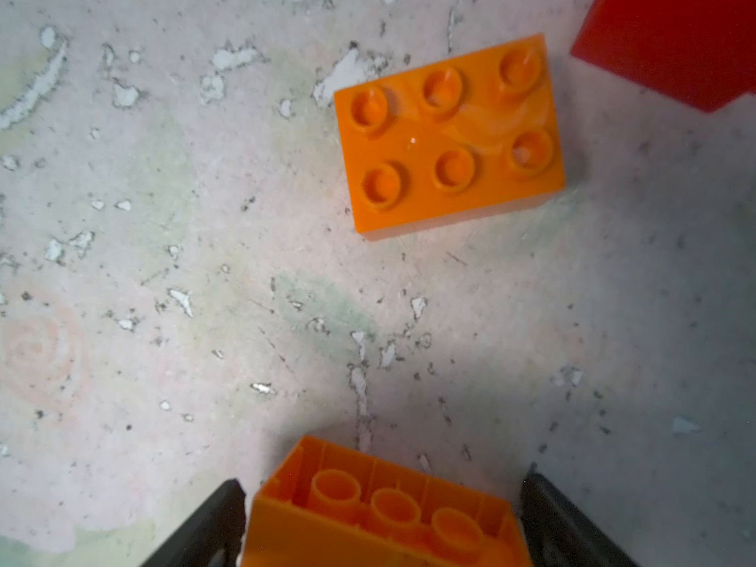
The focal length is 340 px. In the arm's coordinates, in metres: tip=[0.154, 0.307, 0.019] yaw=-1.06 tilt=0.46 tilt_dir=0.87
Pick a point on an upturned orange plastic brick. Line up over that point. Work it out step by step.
Upturned orange plastic brick: at (384, 533)
Where the gripper would land: (376, 491)
Error right in the picture ≈ 0.005 m
Error up in the picture ≈ 0.001 m
Picture right, in the arm's axes = (cos(yaw), sin(yaw)) = (cos(-1.06), sin(-1.06)) = (0.489, -0.872)
Picture up, in the arm's axes = (-sin(yaw), cos(yaw)) = (0.872, 0.489)
Move = error right * picture right + error up * picture up = 0.005 * (0.489, -0.872) + 0.001 * (0.872, 0.489) = (0.003, -0.004) m
Target = tip + move = (0.154, 0.307) + (0.003, -0.004) = (0.157, 0.303) m
Length of the move = sqrt(0.003^2 + (-0.004)^2) = 0.005 m
Lined up to begin with (within 0.02 m)? 0.005 < 0.02, so yes
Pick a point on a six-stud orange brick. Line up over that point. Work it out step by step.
Six-stud orange brick: at (452, 140)
Where the gripper would land: (376, 491)
Error right in the picture ≈ 0.019 m
Error up in the picture ≈ 0.085 m
Picture right, in the arm's axes = (cos(yaw), sin(yaw)) = (cos(-1.06), sin(-1.06)) = (0.489, -0.872)
Picture up, in the arm's axes = (-sin(yaw), cos(yaw)) = (0.872, 0.489)
Move = error right * picture right + error up * picture up = 0.019 * (0.489, -0.872) + 0.085 * (0.872, 0.489) = (0.083, 0.025) m
Target = tip + move = (0.154, 0.307) + (0.083, 0.025) = (0.237, 0.332) m
Length of the move = sqrt(0.083^2 + 0.025^2) = 0.087 m
Lined up to begin with (within 0.02 m)? 0.087 >= 0.02, so no
